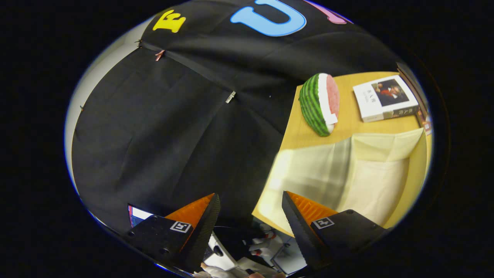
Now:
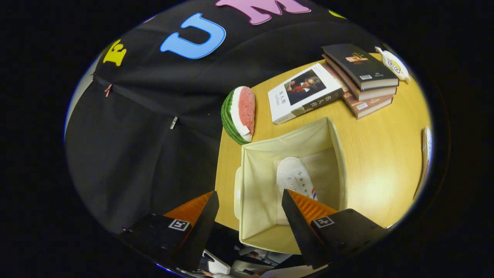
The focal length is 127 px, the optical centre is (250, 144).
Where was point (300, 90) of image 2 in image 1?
[388, 95]
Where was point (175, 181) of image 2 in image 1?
[215, 160]
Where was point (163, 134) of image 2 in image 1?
[215, 107]
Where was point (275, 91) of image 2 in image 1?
[362, 88]
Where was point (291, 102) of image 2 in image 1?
[382, 104]
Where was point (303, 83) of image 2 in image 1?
[390, 88]
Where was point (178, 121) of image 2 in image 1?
[236, 96]
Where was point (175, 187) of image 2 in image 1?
[213, 167]
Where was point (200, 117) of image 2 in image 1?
[262, 98]
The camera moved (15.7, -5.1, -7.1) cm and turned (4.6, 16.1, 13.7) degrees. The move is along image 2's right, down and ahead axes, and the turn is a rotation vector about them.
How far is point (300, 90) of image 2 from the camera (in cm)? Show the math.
Same point in image 1: (388, 95)
Lens distortion: too large to triangulate
Depth by eye ≈ 37.5 cm
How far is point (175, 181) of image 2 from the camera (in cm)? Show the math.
Same point in image 1: (215, 160)
Lens distortion: too large to triangulate
Depth by eye ≈ 77.7 cm
